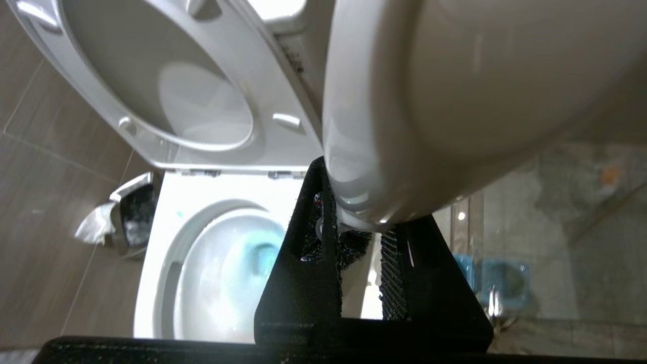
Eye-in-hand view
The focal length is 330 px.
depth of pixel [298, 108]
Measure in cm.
47.3 centimeters
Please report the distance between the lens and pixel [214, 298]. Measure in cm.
75.2 centimeters
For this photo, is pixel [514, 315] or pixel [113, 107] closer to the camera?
pixel [113, 107]
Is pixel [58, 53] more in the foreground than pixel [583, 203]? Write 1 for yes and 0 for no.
1
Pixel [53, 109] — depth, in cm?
78.8 centimeters
